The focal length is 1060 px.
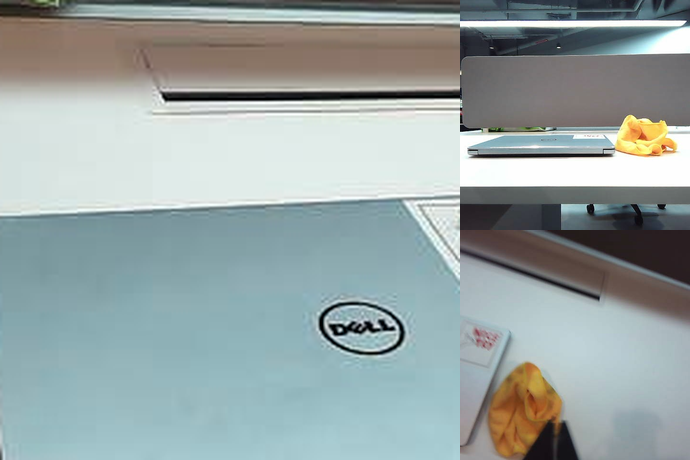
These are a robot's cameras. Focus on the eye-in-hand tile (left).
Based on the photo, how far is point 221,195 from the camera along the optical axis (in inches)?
23.98

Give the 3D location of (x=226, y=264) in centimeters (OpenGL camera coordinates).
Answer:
(-0.2, -1.6, -51.6)

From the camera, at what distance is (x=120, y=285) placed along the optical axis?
1.617 ft

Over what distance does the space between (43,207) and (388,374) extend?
220mm

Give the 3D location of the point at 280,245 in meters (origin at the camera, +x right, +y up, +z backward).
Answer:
(0.025, -0.008, -0.535)

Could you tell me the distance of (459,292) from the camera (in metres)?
0.513

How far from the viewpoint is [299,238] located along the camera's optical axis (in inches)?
21.29

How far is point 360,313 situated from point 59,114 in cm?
26.5

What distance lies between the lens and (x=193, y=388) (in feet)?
1.433

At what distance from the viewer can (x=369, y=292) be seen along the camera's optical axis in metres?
0.505

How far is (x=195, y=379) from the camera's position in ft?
1.452

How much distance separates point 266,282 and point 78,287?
8.6cm

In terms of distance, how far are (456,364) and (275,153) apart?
23.2cm

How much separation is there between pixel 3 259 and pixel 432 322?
199mm

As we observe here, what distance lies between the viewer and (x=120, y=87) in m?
0.711

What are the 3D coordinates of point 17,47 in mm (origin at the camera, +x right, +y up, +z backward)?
(-141, 123, -743)

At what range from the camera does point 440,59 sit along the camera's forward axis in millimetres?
814

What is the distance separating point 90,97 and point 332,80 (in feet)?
0.575
